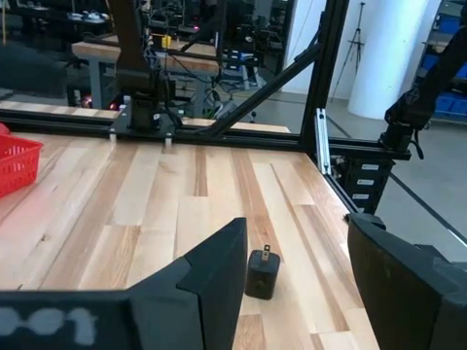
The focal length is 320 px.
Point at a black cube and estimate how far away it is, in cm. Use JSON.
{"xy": [262, 274], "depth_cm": 32.0}
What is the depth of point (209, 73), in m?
1.84
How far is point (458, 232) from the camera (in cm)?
214.0
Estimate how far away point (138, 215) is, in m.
0.43
